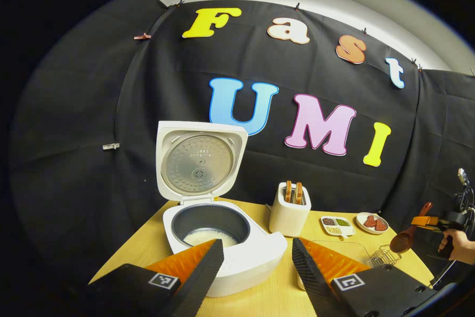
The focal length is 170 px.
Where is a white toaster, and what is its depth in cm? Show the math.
Location: (289, 216)
Endpoints: (272, 205), (307, 214)
Size in the image = sqrt((307 - 272)^2 + (214 - 205)^2) = 36 px
True size: about 12.6 cm
Distance = focal length * true size / size in the image = 170 * 12.6 / 36 = 59.5 cm
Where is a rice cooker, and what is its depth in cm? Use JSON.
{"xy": [227, 241], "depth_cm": 44.2}
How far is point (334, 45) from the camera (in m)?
0.640
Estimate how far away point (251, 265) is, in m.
0.249
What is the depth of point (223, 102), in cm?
71.9
